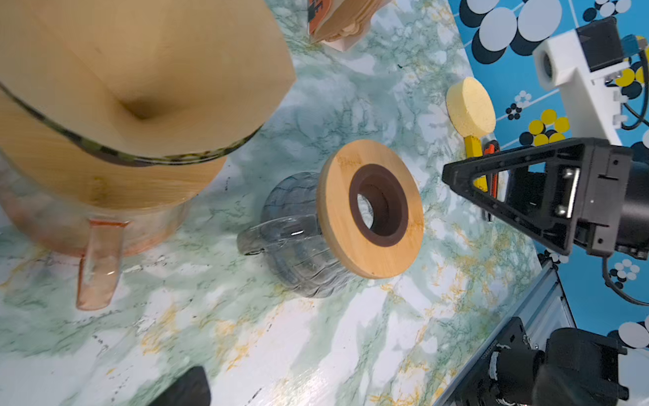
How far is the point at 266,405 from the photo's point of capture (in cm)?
27.9

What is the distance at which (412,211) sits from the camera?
0.877ft

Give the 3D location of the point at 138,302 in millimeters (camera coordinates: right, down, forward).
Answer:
(-124, 63, 251)

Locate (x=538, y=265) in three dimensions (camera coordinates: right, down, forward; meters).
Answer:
(0.422, 0.116, 0.608)

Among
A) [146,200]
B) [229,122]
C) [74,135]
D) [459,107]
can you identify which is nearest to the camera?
[74,135]

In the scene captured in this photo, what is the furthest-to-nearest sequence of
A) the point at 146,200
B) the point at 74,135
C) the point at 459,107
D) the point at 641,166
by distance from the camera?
the point at 459,107
the point at 641,166
the point at 146,200
the point at 74,135

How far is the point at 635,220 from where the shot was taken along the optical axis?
0.633 feet

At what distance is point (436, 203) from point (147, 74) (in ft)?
1.274

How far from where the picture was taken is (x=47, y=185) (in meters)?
0.154

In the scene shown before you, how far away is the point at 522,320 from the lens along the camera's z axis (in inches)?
20.61

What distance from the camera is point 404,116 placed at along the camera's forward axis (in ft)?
1.548

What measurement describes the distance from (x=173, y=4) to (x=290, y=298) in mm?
228

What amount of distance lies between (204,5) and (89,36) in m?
0.047

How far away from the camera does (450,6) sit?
645mm

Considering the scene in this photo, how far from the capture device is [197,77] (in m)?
0.173

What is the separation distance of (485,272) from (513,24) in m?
0.466

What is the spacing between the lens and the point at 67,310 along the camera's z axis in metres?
0.231

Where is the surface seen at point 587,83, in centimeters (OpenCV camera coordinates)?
(18.0, -7.6, 20.3)

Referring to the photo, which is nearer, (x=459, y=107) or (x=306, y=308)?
(x=306, y=308)

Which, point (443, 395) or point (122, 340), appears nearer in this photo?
point (122, 340)

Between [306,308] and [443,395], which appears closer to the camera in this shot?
[306,308]

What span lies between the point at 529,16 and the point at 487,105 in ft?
0.662

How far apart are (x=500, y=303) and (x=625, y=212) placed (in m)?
0.350
